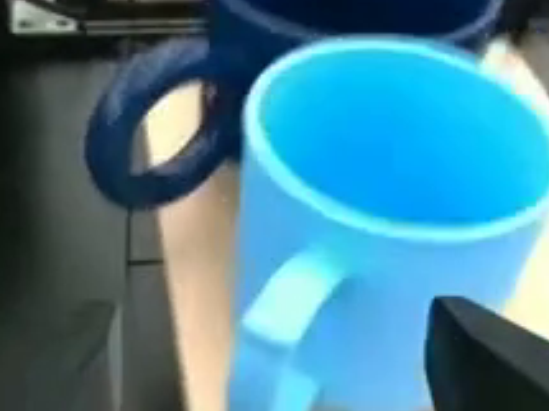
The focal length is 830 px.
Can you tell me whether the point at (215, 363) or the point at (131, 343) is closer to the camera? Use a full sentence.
Of the point at (215, 363) and the point at (131, 343), nearest the camera position is the point at (215, 363).
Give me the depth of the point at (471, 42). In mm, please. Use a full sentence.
The z-distance from the camera to the point at (471, 42) is 276 mm.
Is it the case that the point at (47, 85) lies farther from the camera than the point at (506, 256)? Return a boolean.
True
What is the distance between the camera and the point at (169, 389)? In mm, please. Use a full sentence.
The point at (169, 389) has a depth from the camera of 434 mm.
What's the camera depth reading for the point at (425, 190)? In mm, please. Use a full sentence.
The distance from the camera to the point at (425, 190) is 264 mm.
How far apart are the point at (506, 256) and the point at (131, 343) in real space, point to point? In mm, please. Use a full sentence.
The estimated distance from the point at (131, 343) to the point at (506, 256) is 291 mm.
